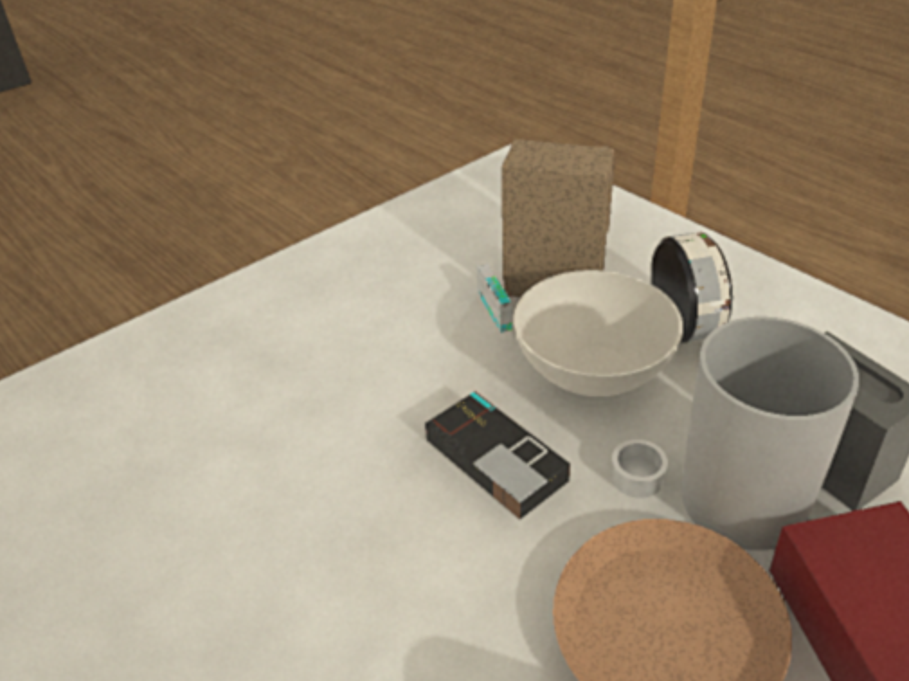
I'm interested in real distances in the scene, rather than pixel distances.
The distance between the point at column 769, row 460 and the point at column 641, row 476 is 4.5 inches.
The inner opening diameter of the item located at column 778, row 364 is 3.2 inches.
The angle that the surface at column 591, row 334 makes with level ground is 42 deg.
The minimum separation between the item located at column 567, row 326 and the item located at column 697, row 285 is 0.3 inches.
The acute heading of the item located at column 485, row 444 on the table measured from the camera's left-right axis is 50 deg.
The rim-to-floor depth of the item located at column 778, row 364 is 4.5 inches.
